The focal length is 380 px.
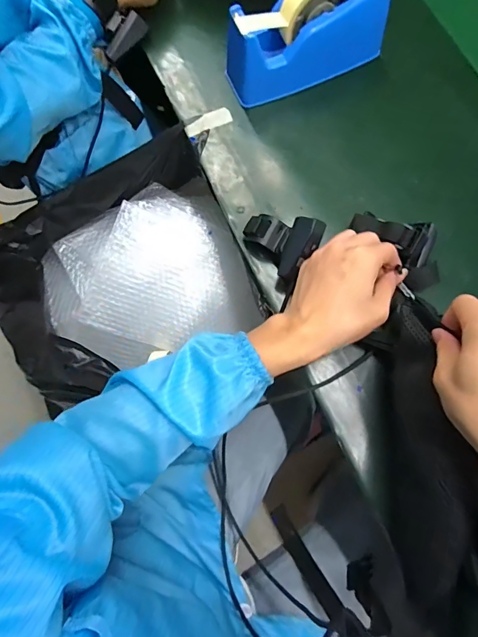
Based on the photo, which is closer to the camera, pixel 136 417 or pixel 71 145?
pixel 136 417

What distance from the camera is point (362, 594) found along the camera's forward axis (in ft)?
1.520

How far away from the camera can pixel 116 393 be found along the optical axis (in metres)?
0.350

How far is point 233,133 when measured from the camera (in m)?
0.494

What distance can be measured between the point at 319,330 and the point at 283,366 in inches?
1.81

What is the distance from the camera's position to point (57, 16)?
44.6 centimetres

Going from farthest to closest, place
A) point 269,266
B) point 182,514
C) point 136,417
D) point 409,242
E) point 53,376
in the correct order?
point 53,376 > point 182,514 > point 269,266 > point 409,242 > point 136,417

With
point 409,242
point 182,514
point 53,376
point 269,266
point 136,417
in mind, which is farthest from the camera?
point 53,376

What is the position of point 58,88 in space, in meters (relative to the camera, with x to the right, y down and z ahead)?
(-0.227, -0.289, 0.469)

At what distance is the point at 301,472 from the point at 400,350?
78.4 centimetres

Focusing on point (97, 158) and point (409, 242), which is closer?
point (409, 242)

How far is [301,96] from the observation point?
49.6cm

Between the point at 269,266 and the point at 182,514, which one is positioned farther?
the point at 182,514

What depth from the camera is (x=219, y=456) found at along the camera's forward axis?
1.769 feet

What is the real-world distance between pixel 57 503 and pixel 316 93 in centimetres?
53.6

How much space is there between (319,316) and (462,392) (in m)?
0.125

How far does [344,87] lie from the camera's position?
1.616 feet

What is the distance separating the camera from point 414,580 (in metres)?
0.348

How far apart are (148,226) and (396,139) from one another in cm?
34.5

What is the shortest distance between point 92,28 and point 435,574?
0.691 metres

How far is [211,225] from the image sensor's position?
22.58 inches

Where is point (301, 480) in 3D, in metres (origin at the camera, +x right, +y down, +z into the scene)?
(0.170, 0.438, 1.051)

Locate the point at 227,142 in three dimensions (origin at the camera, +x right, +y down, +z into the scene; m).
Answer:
(-0.015, -0.232, 0.492)
